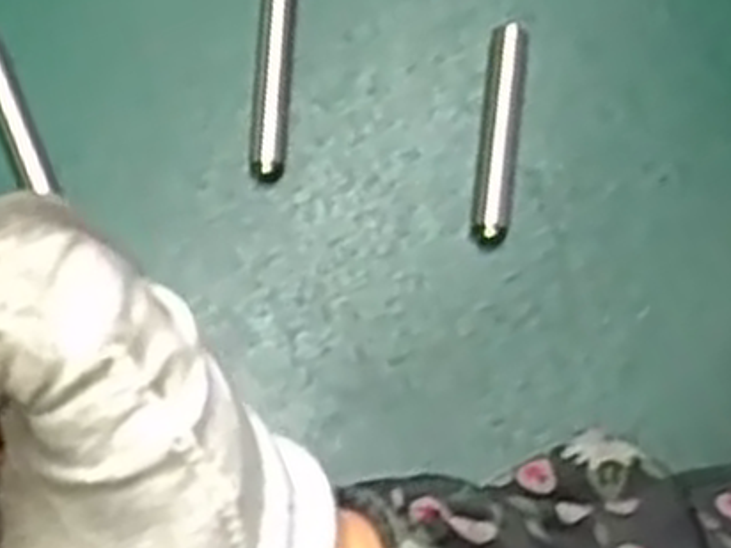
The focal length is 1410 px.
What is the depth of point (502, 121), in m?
0.303
